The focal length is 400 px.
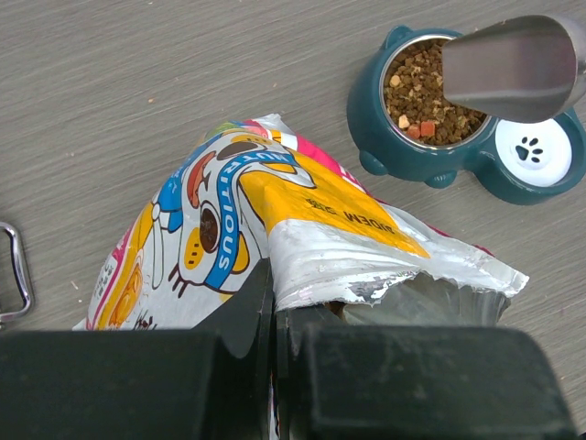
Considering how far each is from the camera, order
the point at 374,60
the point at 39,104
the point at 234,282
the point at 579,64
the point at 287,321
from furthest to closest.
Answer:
the point at 39,104 > the point at 374,60 > the point at 579,64 > the point at 234,282 > the point at 287,321

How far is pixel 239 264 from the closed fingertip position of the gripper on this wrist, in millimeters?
13

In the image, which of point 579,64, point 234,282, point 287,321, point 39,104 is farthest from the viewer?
point 39,104

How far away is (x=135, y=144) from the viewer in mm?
438

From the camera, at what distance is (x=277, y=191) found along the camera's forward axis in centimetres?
14.5

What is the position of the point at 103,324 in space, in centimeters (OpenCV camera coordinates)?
(-12.2, 6.7, 25.0)

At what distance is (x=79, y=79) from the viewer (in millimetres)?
450

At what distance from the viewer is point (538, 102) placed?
315 mm

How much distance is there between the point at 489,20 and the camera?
0.502 m

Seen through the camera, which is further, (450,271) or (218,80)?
(218,80)

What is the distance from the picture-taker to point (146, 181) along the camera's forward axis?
430mm

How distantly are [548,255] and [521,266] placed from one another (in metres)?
0.035

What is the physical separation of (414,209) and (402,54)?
0.164 metres

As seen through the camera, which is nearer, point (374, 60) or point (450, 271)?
point (450, 271)

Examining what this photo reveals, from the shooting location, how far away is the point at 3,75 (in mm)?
444

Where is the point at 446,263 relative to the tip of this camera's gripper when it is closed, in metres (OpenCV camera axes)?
(0.070, -0.001, 0.014)

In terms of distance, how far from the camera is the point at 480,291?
6.20 inches

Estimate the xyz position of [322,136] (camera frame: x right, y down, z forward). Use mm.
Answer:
(34, -96, 455)

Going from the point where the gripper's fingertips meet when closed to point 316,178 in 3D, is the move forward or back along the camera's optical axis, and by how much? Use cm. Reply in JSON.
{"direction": "forward", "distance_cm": 3.1}

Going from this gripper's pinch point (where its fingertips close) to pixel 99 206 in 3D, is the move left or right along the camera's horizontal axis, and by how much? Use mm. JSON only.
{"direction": "left", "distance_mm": 202}

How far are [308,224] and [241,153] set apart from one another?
0.076m

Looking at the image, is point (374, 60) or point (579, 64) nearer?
point (579, 64)

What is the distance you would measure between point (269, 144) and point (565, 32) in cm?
24.8

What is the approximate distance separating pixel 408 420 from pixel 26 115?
529 mm

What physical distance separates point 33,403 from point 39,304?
443mm

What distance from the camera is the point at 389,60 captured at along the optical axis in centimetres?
40.2

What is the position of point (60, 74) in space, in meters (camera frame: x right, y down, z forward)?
(-0.270, -0.169, 0.450)
